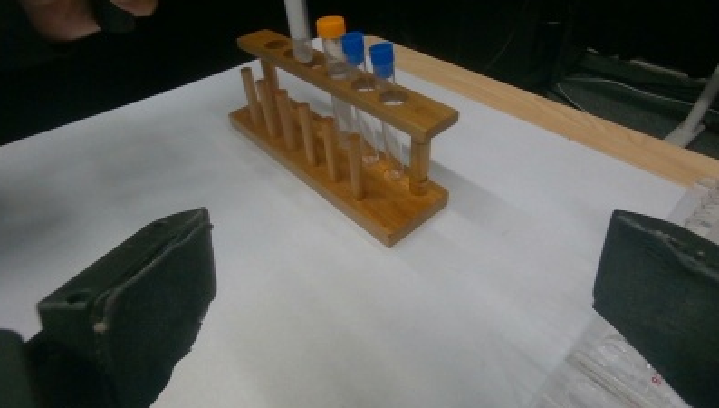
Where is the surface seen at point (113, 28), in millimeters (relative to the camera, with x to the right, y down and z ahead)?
(-171, -122, 272)

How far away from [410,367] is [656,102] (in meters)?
1.884

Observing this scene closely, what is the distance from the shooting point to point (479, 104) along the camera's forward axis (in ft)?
1.434

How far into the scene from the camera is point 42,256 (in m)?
0.299

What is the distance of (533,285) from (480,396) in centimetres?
8.6

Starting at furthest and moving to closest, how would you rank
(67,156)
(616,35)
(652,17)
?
1. (616,35)
2. (652,17)
3. (67,156)

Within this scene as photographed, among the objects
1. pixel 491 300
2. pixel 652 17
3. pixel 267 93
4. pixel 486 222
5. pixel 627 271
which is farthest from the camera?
pixel 652 17

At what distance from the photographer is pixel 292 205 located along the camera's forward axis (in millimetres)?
329

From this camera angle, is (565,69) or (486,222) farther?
(565,69)

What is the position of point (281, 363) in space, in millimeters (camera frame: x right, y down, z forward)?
(-45, 93, 229)

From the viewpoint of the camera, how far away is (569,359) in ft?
0.728

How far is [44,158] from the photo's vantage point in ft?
1.299

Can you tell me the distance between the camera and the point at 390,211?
0.973ft

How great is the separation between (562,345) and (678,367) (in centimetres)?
18.1

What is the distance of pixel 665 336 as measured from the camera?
0.070m

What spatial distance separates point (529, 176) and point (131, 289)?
0.338m

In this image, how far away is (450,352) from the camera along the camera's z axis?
229 mm

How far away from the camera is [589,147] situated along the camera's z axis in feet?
1.207

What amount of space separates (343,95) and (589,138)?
0.931 ft

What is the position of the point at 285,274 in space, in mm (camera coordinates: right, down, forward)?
(-52, 49, 277)

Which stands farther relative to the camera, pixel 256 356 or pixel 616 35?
pixel 616 35

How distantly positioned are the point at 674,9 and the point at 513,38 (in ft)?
2.731

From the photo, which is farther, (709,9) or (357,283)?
(709,9)
